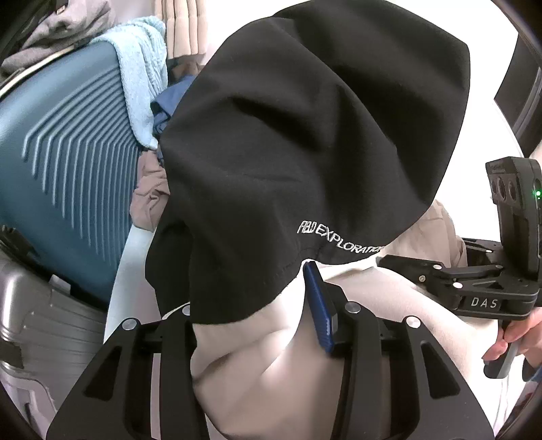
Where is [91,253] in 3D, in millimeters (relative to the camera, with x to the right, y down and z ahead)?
(-216, 37, 190)

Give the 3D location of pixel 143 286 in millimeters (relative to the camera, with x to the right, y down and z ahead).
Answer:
(-149, 77, 214)

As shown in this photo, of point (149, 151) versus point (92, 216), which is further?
point (149, 151)

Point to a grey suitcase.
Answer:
[37, 338]

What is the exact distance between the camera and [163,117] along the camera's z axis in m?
0.269

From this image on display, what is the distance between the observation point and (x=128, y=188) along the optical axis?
275 millimetres

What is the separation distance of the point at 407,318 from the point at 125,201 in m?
0.349

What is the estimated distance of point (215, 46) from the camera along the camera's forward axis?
344 mm

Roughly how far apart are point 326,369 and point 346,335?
0.017m

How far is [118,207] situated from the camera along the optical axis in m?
0.251

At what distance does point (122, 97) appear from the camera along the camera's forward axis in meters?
0.193

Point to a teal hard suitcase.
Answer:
(61,169)

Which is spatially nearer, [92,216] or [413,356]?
[413,356]

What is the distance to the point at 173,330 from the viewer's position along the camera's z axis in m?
0.064

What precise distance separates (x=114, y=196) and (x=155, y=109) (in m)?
0.155

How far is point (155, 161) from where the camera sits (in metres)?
0.306

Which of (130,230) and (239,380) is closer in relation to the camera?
(239,380)

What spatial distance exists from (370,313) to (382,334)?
11 mm

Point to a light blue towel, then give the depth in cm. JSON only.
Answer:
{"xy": [142, 88], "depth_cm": 22.1}

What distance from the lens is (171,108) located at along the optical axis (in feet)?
0.872
